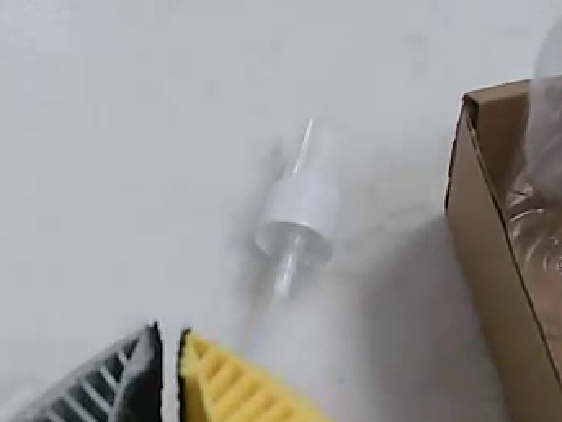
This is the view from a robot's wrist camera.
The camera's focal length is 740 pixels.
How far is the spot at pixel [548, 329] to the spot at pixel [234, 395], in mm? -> 119 mm.
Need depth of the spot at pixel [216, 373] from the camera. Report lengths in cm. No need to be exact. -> 12 cm.
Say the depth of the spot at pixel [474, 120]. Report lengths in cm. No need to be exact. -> 20 cm.
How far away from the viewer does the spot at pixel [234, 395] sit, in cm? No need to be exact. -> 12 cm.
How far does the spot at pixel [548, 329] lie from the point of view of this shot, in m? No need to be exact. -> 0.21 m.
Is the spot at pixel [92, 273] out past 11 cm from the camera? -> Yes.
